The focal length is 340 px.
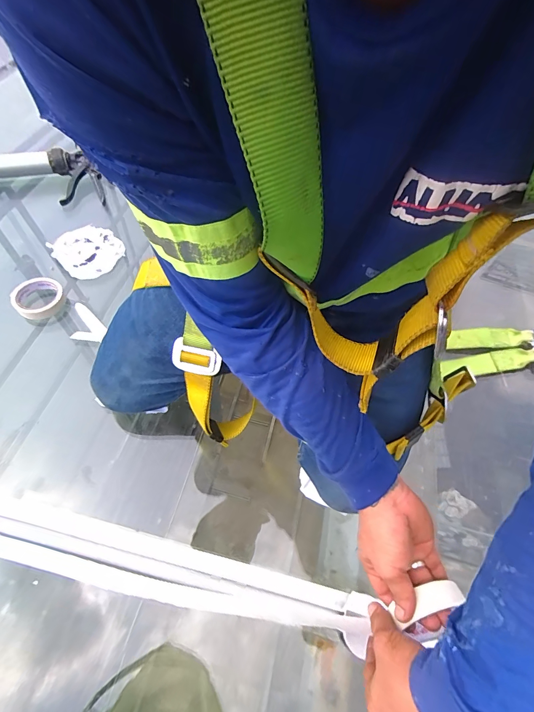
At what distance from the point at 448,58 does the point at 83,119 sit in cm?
17.2

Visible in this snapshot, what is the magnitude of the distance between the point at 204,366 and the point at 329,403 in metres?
0.200

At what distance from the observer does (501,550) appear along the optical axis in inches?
10.00

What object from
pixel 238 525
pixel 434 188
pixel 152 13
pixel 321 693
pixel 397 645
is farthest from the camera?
pixel 238 525

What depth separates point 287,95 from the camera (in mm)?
157

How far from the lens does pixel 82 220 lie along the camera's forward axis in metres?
0.957

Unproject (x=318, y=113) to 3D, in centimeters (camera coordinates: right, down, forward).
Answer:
(2.5, -12.1, 16.8)

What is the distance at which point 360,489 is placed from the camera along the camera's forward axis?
1.127 ft

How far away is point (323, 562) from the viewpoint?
37.15 inches

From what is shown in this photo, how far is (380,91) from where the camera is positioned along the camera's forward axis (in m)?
0.150

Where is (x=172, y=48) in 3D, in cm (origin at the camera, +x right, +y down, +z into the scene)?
(-4.1, -13.4, 14.8)

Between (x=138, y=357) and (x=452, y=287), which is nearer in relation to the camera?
(x=452, y=287)

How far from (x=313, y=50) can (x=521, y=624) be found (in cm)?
35.3

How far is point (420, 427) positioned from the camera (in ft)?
1.395

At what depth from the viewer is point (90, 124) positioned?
17.6cm

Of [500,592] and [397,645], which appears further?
[397,645]

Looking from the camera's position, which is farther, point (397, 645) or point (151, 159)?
point (397, 645)

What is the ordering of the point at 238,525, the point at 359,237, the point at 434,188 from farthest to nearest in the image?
the point at 238,525
the point at 359,237
the point at 434,188

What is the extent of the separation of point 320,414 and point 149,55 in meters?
0.284

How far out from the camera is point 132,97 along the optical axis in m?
0.164

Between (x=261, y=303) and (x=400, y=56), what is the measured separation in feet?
0.633

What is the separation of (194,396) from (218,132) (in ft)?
1.235

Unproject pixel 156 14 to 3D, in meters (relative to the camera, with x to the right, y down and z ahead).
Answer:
(-0.046, -0.140, 0.138)
